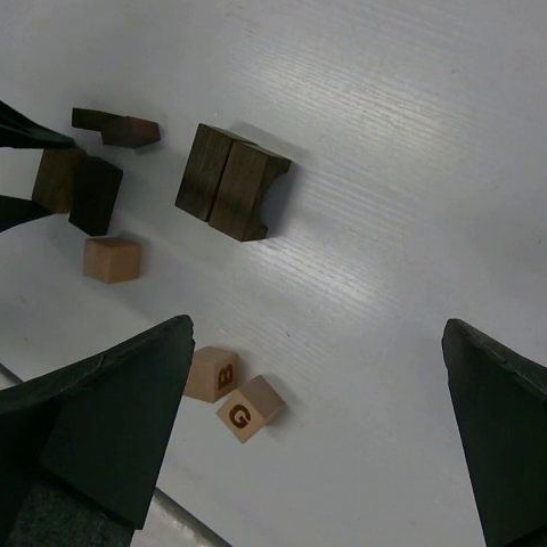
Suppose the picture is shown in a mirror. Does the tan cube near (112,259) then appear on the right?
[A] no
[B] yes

[B] yes

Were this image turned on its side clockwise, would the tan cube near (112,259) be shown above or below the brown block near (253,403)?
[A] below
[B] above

[B] above

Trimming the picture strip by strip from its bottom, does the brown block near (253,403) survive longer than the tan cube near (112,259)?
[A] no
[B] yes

[A] no

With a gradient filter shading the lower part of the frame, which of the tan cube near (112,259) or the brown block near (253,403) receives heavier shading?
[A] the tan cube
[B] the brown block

[B] the brown block

